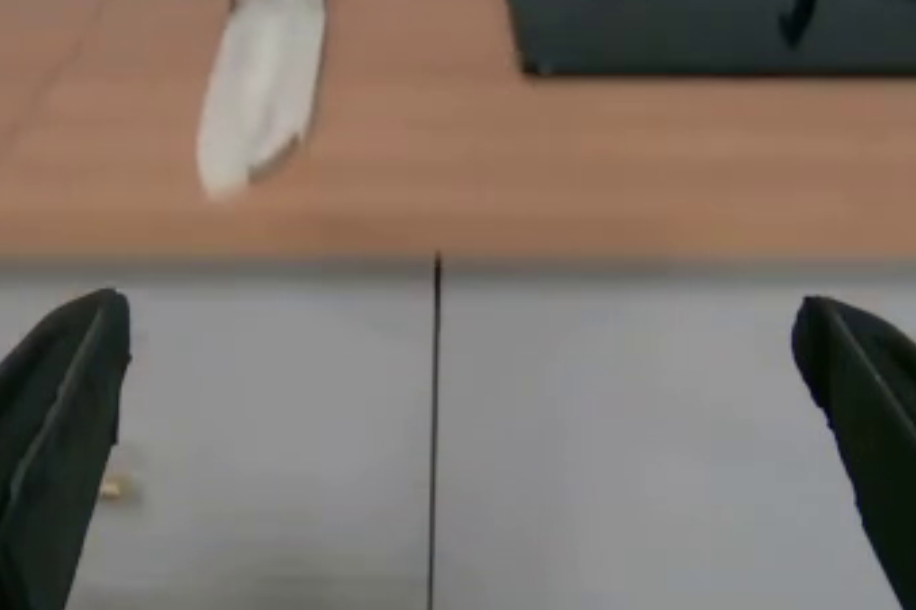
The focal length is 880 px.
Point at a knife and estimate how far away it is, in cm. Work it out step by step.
Location: (268, 79)
Edge pixels: (221, 40), (319, 60)
Size in pixels = √((319 − 221)² + (60 − 40)²) = 100 px
True size ≈ 3.8 cm
Depth = focal length × true size ÷ size in pixels = 880 × 3.8 ÷ 100 = 33.4 cm
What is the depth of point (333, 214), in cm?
27.9
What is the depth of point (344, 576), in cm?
47.7
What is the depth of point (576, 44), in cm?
35.2
